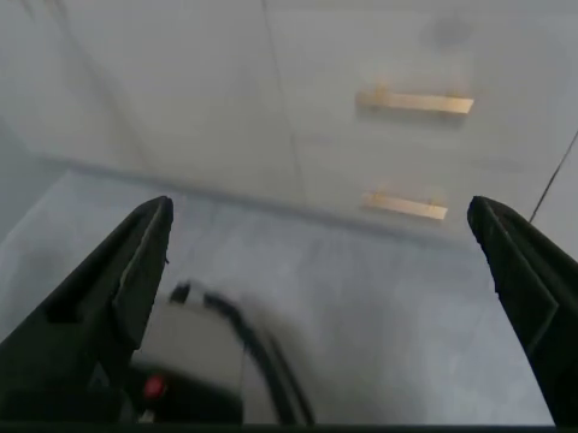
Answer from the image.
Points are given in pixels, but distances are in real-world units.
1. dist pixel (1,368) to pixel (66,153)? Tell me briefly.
It's about 44.9 in.
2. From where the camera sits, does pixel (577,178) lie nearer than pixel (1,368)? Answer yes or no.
no
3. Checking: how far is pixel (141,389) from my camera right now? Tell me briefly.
It's about 22.1 in away.
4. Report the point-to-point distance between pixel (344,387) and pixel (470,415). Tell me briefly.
Just about 8.3 in.
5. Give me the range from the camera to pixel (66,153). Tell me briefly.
It's roughly 41.5 in from the lens.
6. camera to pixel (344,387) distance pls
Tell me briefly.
About 28.2 in from the camera.
